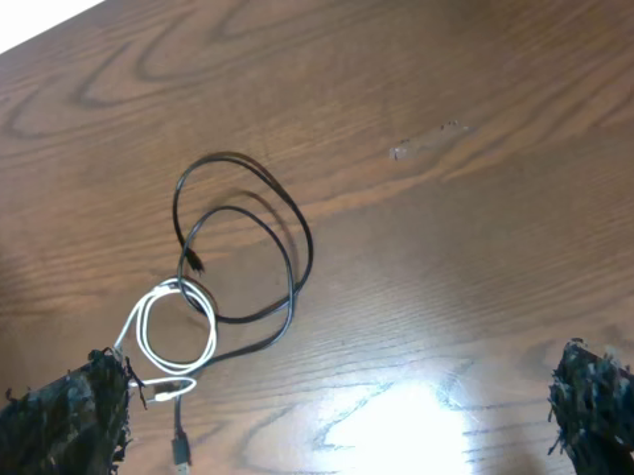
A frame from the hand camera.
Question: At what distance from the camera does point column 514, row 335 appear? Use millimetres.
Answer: 413 millimetres

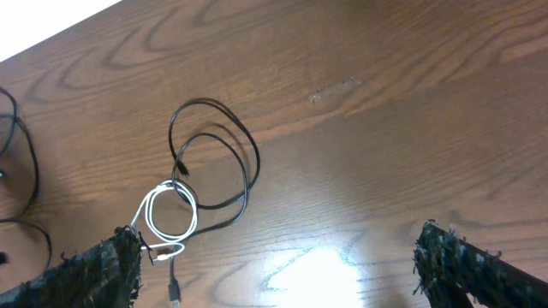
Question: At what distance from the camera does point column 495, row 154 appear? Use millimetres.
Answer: 388 millimetres

